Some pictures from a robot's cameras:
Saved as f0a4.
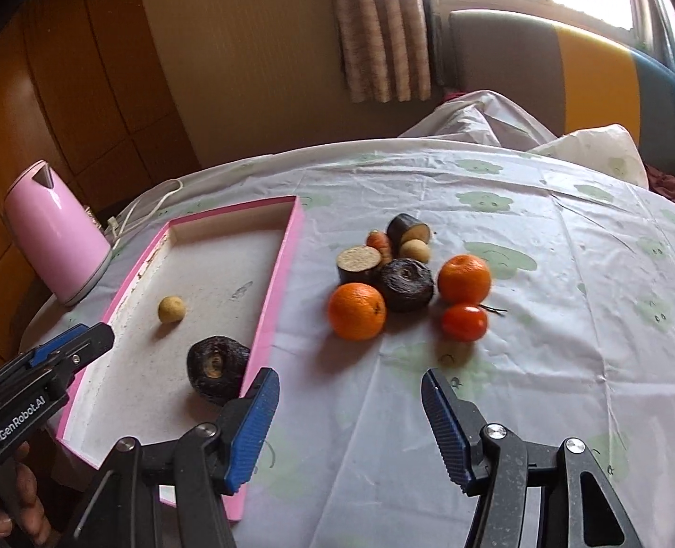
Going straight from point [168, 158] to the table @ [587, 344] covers 1832 millimeters.
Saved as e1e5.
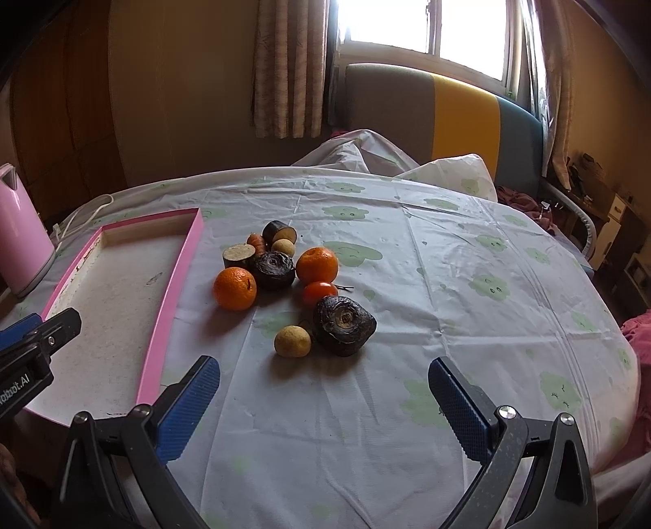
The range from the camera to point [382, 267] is 271 millimeters.
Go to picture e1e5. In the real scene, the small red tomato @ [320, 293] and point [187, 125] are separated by 1451 millimeters, point to point.
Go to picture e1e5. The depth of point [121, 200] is 375 millimeters.
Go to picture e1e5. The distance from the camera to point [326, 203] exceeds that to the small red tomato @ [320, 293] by 167 millimeters.
